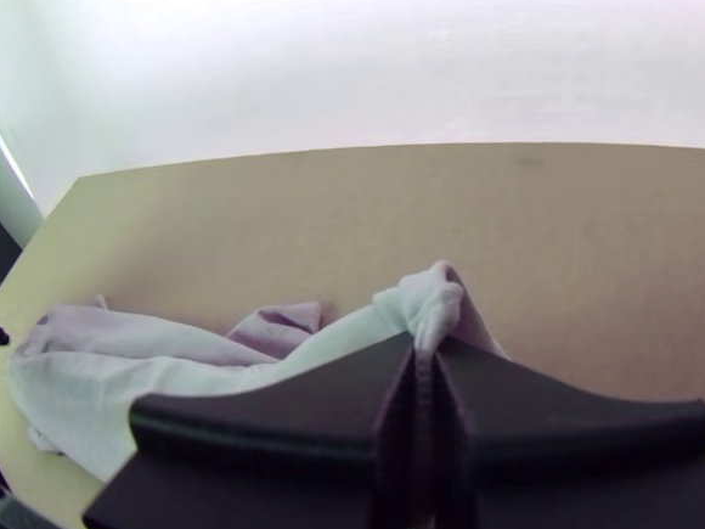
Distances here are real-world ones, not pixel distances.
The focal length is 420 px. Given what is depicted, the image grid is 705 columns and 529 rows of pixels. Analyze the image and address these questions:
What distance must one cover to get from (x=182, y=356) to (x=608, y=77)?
1.678 ft

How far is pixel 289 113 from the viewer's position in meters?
0.542

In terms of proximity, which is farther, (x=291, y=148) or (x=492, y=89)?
(x=291, y=148)

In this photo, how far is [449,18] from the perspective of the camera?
0.388 metres

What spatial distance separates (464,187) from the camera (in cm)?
41.7

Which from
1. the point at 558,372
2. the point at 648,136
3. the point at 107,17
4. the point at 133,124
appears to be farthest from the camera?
the point at 133,124

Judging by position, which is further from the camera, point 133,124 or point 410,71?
point 133,124

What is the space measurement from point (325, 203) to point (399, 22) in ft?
0.728

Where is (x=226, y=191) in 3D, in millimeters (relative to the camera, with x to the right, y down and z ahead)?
(-171, -94, 539)

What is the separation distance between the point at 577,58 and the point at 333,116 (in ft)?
1.032

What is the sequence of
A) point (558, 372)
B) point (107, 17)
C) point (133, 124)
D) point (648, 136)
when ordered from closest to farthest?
point (558, 372) → point (648, 136) → point (107, 17) → point (133, 124)

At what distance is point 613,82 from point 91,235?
76.9 cm

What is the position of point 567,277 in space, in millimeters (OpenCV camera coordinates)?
(176, 13, 313)

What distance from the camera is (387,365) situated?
7.6cm

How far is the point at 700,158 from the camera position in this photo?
13.51 inches

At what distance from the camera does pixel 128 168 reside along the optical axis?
729 mm

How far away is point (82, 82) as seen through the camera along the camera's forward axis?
59.4 cm

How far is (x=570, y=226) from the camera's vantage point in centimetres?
34.4

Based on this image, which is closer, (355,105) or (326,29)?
(326,29)

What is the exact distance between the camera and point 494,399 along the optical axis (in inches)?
2.13

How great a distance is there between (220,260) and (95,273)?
0.763 feet

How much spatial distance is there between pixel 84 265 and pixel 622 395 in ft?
2.191

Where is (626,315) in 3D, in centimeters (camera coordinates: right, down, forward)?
(21.0, 4.4, 27.3)
